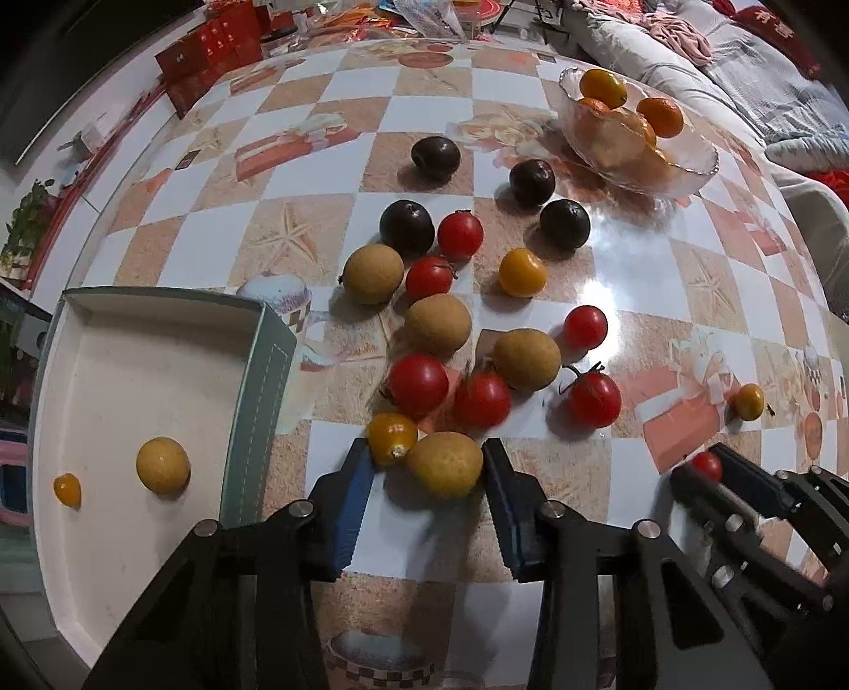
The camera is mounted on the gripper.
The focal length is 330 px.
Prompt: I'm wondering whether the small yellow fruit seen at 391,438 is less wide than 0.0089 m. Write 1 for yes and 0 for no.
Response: 0

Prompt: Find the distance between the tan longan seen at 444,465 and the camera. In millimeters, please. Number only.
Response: 104

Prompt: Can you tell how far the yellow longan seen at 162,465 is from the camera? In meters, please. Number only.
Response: 0.100

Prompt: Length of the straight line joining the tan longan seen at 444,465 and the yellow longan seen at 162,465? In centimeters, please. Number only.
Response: 11.9

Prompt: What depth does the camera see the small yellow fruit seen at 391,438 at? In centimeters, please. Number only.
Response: 11.7

